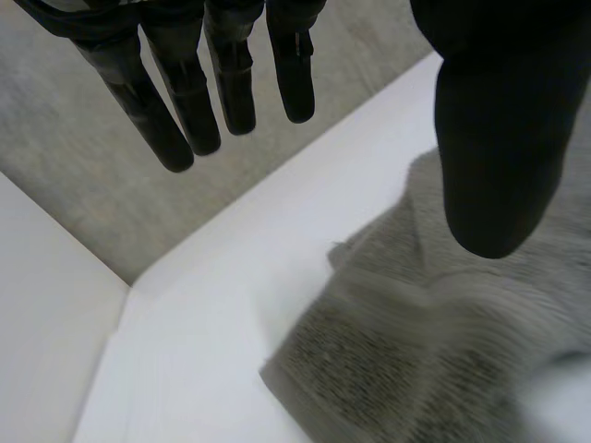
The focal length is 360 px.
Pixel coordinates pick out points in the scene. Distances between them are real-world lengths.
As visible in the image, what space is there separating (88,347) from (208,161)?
328 millimetres

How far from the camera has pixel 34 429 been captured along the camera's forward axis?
0.336 meters

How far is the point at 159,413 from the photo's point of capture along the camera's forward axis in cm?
29.0

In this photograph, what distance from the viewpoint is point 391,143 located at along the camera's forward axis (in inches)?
16.84

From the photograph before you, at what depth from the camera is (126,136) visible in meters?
0.569

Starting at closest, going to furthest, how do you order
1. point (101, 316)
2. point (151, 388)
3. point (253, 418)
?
point (253, 418) → point (151, 388) → point (101, 316)

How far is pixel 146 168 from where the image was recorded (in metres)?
0.593

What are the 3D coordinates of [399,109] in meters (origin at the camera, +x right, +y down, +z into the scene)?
(0.141, -0.158, 0.494)

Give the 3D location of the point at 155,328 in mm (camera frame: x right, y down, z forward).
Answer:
(-164, 121, 420)

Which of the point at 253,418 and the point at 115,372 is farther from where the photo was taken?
the point at 115,372

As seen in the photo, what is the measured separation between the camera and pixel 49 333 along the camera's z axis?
0.424 m

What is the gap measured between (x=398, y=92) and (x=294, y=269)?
35.1 centimetres

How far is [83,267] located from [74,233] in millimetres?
71

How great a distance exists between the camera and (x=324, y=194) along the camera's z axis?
0.432m

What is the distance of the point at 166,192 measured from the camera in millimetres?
615

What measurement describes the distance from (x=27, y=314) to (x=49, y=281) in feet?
0.250

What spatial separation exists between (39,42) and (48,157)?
6.30 inches

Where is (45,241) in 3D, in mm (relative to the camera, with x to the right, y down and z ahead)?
(-374, 25, 536)

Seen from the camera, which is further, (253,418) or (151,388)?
(151,388)

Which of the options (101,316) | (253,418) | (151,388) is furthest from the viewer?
(101,316)

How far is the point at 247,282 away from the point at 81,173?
381mm

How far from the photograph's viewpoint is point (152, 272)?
591 millimetres
